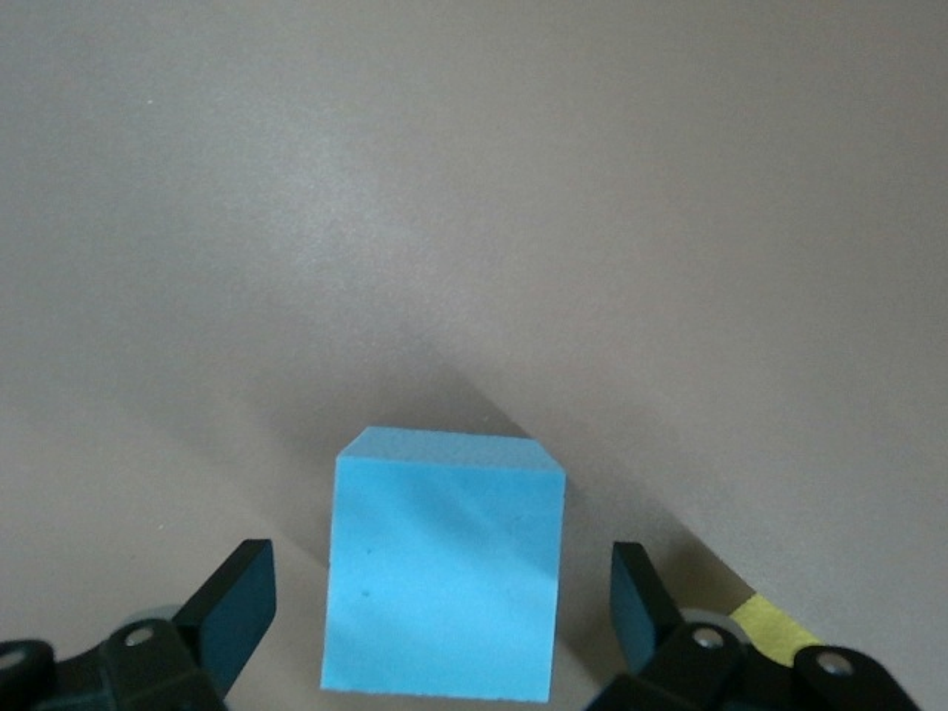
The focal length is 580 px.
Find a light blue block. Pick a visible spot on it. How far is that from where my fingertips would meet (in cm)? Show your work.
Where the fingertips would meet: at (442, 578), depth ≈ 16.4 cm
Light blue block: at (446, 519), depth ≈ 15.1 cm
Ahead = object depth - fingertip depth = 15.1 - 16.4 = -1.3 cm
Right of the fingertips ≈ 0.2 cm
Down from the fingertips ≈ -2.1 cm
Total distance = √(ahead² + right² + down²) = √((-1.3)² + 0.2² + (-2.1)²) = 2.5 cm
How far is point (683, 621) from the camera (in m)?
0.116
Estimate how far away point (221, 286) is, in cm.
20.0
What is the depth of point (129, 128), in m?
0.198
